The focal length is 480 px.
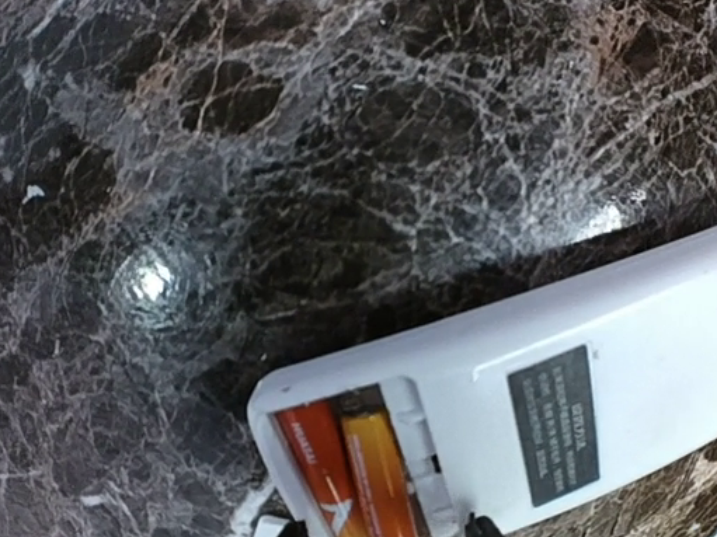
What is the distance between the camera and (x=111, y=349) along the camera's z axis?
3.81 inches

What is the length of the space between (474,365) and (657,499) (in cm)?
10.0

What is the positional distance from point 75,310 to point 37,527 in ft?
0.26

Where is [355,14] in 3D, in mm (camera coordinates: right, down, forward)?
(-1, -48, 83)

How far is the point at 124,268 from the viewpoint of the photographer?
0.304 ft

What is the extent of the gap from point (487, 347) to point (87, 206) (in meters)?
0.08

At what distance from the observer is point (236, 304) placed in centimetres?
9.6

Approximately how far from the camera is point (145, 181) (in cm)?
8.8

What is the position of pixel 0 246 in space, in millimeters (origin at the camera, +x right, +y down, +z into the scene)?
(-82, -6, 89)

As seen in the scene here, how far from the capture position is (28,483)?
105mm

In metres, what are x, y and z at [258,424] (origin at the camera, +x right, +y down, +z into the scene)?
(-0.020, 0.030, 0.089)

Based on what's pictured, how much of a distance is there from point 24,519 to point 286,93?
0.14m

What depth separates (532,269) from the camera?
3.85 inches

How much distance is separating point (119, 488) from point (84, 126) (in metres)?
0.09

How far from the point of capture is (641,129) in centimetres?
9.1

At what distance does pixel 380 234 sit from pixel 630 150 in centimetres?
5.9

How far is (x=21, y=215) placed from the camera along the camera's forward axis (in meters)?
0.09

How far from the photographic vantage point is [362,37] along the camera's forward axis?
3.31 inches
